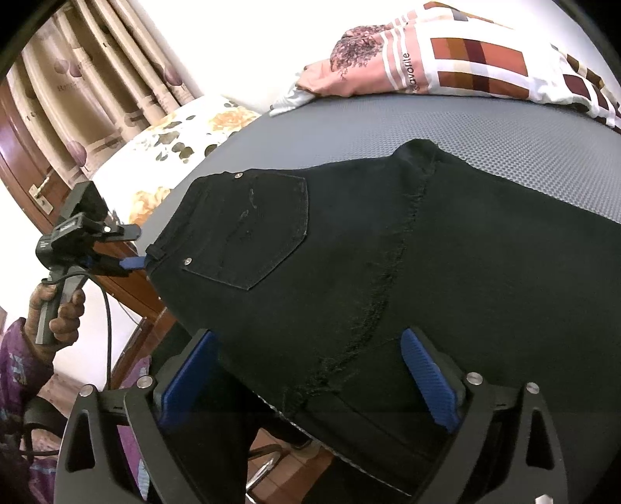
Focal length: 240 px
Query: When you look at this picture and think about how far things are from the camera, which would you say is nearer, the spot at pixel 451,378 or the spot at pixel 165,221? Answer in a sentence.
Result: Between the spot at pixel 451,378 and the spot at pixel 165,221, the one that comes first in depth is the spot at pixel 451,378.
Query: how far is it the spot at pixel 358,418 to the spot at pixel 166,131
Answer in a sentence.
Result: Measured point to point, the spot at pixel 358,418 and the spot at pixel 166,131 are 87.8cm apart.
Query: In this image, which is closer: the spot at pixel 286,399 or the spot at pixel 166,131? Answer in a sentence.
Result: When the spot at pixel 286,399 and the spot at pixel 166,131 are compared by distance to the camera, the closer is the spot at pixel 286,399.
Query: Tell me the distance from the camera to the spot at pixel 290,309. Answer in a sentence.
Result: The z-distance from the camera to the spot at pixel 290,309 is 15.1cm.
